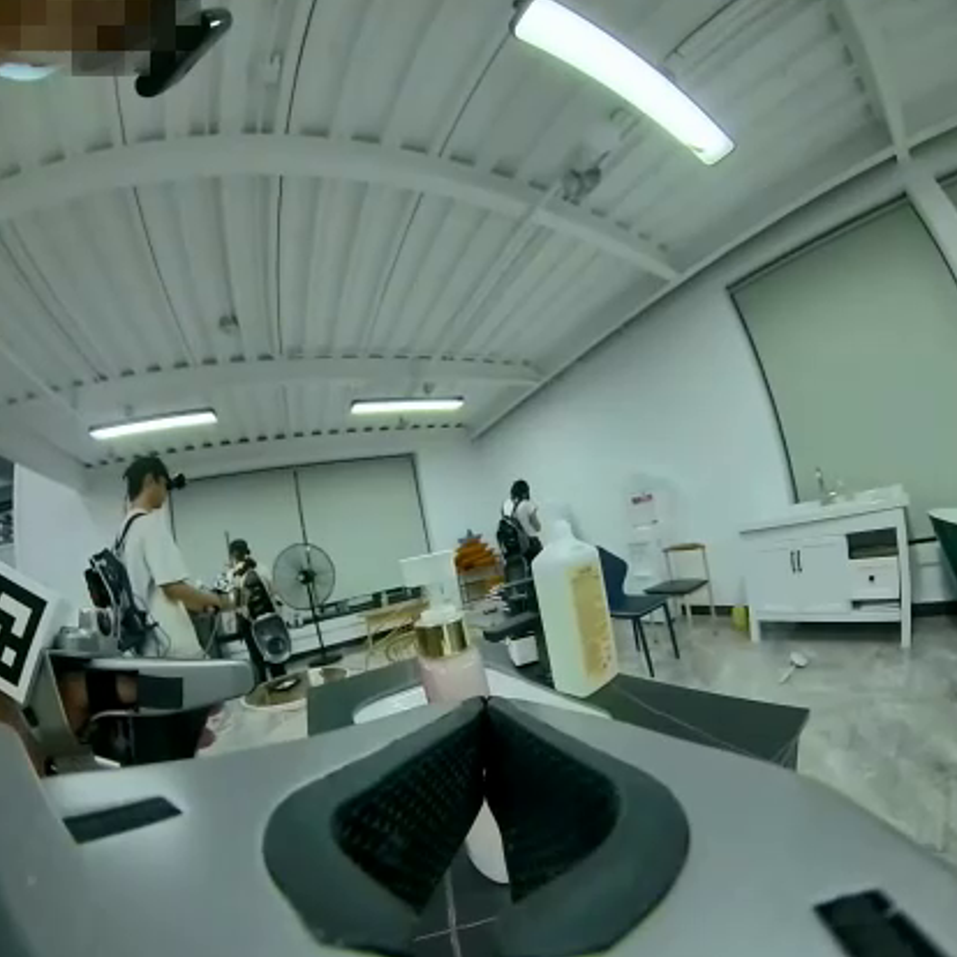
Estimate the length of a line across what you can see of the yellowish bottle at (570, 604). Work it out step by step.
Actual size ≈ 10.9 cm
Opposite edges: (539, 611), (607, 598)
Apparent size = √((607 − 539)² + (611 − 598)²) = 69 px
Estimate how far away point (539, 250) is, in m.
2.078
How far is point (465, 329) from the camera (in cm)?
291.2
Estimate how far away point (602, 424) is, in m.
3.470
